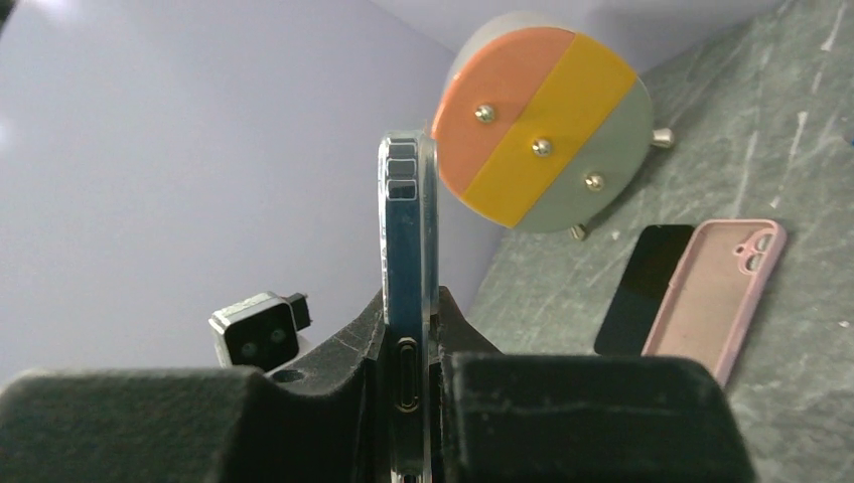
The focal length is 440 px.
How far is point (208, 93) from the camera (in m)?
0.711
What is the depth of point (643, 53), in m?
0.610
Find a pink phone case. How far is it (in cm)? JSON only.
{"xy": [730, 256], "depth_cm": 36.1}
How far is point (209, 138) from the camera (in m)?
0.711
